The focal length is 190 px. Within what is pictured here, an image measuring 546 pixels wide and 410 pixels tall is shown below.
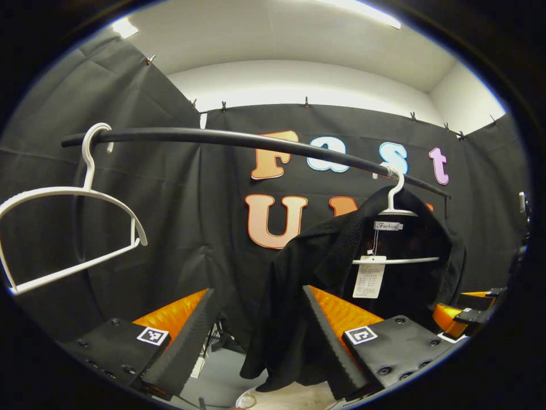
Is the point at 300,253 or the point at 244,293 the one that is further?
the point at 244,293

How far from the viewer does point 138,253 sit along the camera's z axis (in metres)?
0.567

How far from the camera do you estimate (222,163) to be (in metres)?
1.159

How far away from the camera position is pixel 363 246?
298 millimetres

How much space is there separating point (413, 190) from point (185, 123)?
154.6 centimetres

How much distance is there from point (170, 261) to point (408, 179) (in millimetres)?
1027

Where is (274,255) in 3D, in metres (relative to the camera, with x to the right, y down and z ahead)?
(0.011, 0.327, 1.006)

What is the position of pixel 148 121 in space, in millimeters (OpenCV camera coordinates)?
(-590, -467, 641)

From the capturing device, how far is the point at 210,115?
50.61 inches

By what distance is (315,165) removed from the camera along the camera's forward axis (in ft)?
3.374

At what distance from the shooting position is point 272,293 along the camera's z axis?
0.336 meters

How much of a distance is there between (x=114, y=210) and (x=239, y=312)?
1.040m

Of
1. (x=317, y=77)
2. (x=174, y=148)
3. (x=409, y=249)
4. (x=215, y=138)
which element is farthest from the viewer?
(x=317, y=77)

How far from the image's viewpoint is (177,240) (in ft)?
2.866

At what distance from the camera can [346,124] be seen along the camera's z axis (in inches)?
41.00

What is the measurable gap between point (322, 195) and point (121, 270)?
1.036 metres

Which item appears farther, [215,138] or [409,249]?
[409,249]

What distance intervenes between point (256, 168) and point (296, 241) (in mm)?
842

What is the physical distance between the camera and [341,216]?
31.6cm

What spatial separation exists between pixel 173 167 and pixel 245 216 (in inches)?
21.11

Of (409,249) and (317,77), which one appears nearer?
(409,249)

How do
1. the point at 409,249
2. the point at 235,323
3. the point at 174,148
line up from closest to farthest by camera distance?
1. the point at 409,249
2. the point at 174,148
3. the point at 235,323

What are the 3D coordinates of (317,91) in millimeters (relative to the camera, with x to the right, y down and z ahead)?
(368, -1014, 1154)
